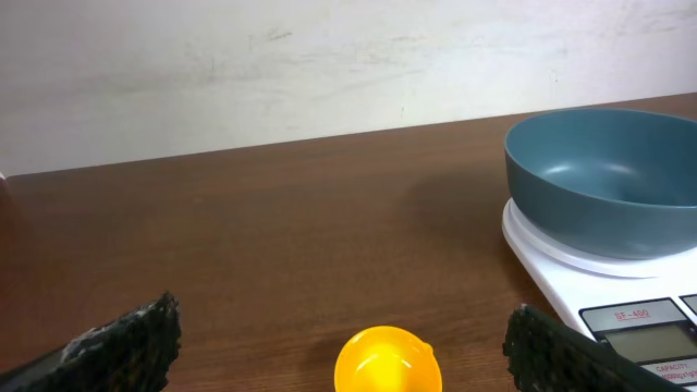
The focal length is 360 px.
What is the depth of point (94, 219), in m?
0.46
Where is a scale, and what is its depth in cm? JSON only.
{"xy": [623, 299], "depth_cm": 25.2}
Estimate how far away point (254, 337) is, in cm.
28.3
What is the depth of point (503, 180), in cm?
44.4
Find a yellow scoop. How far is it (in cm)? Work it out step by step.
Location: (386, 363)
Edge pixels: (338, 358), (435, 358)
Size in the image = 435 − 338 = 97 px
Real size ≈ 6.1 cm
Distance = focal length × real size / size in the image = 360 × 6.1 / 97 = 22.6 cm
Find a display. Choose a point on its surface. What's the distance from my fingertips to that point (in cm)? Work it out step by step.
Where the fingertips would meet: at (345, 321), depth ≈ 9.5 cm
Display: at (661, 342), depth ≈ 22.7 cm
Forward = object depth − fingertip depth = 22.7 − 9.5 = 13.2 cm
Right of the fingertips ≈ 20.3 cm
Down from the fingertips ≈ 6.1 cm
Distance = √(forward² + right² + down²) = √(13.2² + 20.3² + 6.1²) = 25.0 cm
